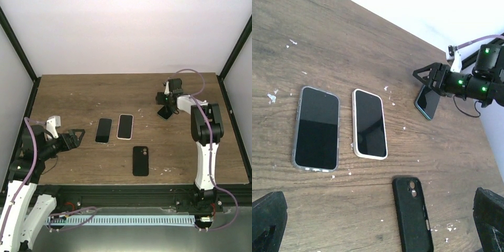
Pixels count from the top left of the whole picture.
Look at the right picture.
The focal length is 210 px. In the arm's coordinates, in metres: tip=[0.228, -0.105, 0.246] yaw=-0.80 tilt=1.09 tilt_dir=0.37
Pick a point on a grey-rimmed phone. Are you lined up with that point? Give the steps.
Grey-rimmed phone: pixel (317, 128)
Going straight down, the gripper lands at: (269, 229)
Offset right in the image: about 0.037 m
Offset up in the image: about 0.157 m
Image right, in the arm's axes = (cos(yaw), sin(yaw)) = (cos(-0.80), sin(-0.80)) = (0.697, -0.717)
Image up, in the arm's axes = (-sin(yaw), cos(yaw)) = (0.717, 0.697)
Move = offset right * image right + offset up * image up = 0.037 * (0.697, -0.717) + 0.157 * (0.717, 0.697) = (0.138, 0.083) m
Target = tip + move = (0.228, -0.105) + (0.138, 0.083) = (0.366, -0.022) m
Length of the move = sqrt(0.138^2 + 0.083^2) = 0.161 m
Lined up (within 0.02 m)? 0.161 >= 0.02, so no
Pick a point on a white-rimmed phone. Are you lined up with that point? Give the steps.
White-rimmed phone: pixel (369, 123)
Going straight down, the gripper lands at: (269, 229)
Offset right in the image: about 0.143 m
Offset up in the image: about 0.204 m
Image right, in the arm's axes = (cos(yaw), sin(yaw)) = (cos(-0.80), sin(-0.80)) = (0.697, -0.717)
Image up, in the arm's axes = (-sin(yaw), cos(yaw)) = (0.717, 0.697)
Move = offset right * image right + offset up * image up = 0.143 * (0.697, -0.717) + 0.204 * (0.717, 0.697) = (0.246, 0.040) m
Target = tip + move = (0.228, -0.105) + (0.246, 0.040) = (0.474, -0.065) m
Length of the move = sqrt(0.246^2 + 0.040^2) = 0.249 m
Lined up (within 0.02 m)? 0.249 >= 0.02, so no
